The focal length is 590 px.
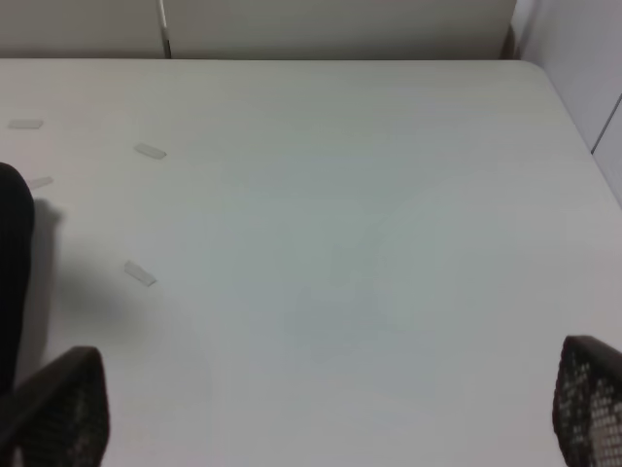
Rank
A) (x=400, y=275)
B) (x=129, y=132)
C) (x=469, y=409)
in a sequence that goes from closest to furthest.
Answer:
1. (x=469, y=409)
2. (x=400, y=275)
3. (x=129, y=132)

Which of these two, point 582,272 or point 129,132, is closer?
point 582,272

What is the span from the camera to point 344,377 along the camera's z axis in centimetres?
41.2

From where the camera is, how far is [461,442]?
38.5cm

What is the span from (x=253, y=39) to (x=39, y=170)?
288 mm

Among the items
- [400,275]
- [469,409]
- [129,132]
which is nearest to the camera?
[469,409]

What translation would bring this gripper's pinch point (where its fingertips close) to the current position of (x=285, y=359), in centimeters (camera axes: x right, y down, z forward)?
(-2.2, 5.9, 29.9)

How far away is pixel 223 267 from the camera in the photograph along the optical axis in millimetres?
474

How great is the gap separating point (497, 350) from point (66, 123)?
45.0cm

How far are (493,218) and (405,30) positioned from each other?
290mm

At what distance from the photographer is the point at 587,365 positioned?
11.6 cm

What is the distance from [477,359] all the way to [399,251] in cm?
11.0

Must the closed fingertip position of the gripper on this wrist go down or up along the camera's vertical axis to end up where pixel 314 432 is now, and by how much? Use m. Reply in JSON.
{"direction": "down", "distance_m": 0.098}

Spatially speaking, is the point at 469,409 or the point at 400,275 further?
the point at 400,275

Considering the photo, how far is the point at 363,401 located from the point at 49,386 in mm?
319

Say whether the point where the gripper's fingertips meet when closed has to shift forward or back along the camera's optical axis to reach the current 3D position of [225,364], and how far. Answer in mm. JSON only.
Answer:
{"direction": "forward", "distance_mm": 295}

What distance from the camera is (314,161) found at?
0.56 m

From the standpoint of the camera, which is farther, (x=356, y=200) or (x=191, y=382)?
(x=356, y=200)

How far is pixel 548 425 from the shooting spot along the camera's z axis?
39.4 cm

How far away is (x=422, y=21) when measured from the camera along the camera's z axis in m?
0.69

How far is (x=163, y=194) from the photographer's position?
526mm

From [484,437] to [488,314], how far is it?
0.10 m

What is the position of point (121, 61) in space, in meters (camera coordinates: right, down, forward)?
(-0.212, -0.192, 0.663)

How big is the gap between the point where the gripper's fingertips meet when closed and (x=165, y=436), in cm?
29.4

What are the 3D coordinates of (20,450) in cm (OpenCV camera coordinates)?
(-4.7, 3.5, 9.6)

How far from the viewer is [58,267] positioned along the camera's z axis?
467 mm

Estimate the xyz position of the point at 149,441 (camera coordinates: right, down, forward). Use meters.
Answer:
(-0.104, 0.131, 0.377)
